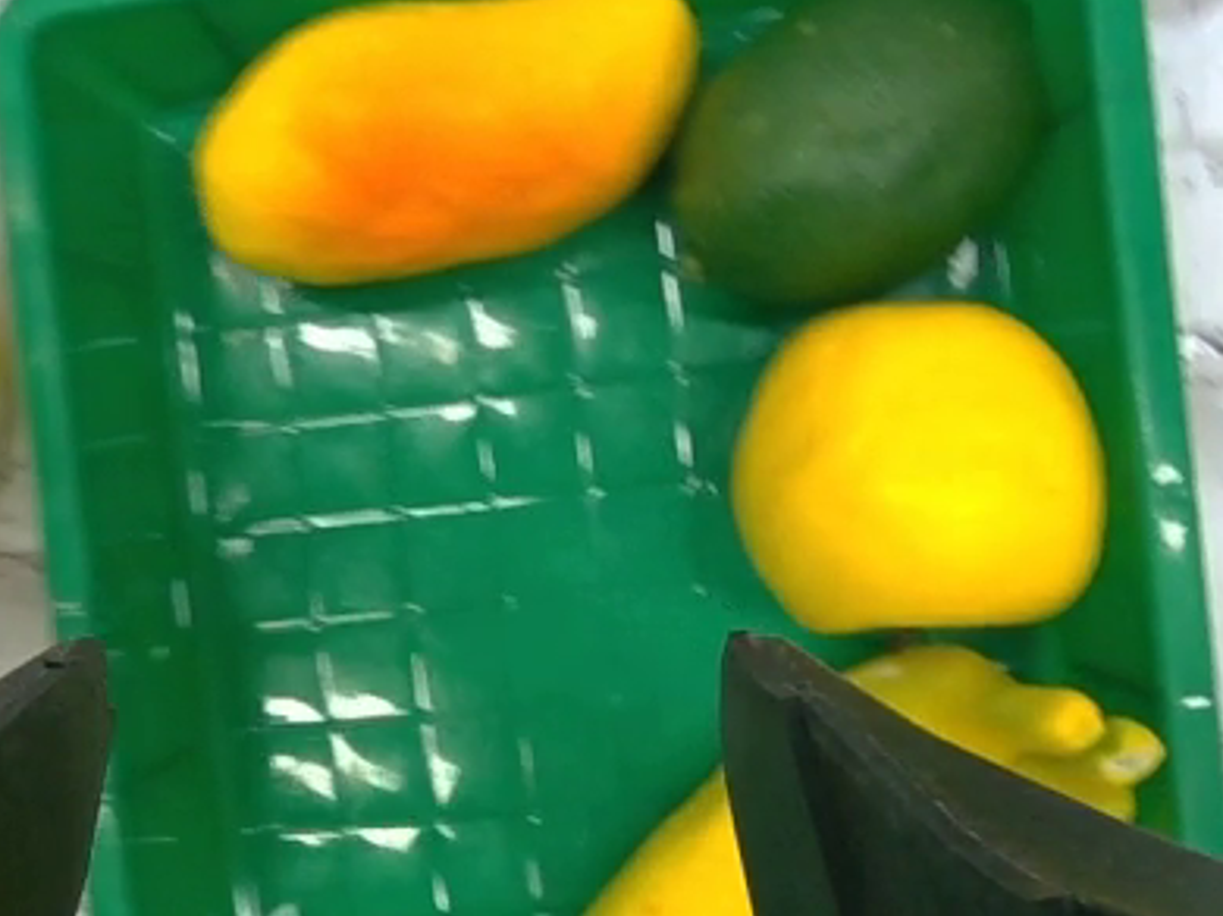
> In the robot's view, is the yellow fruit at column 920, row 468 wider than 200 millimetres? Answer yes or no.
no
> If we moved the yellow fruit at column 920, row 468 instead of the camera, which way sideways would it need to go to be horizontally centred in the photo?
left
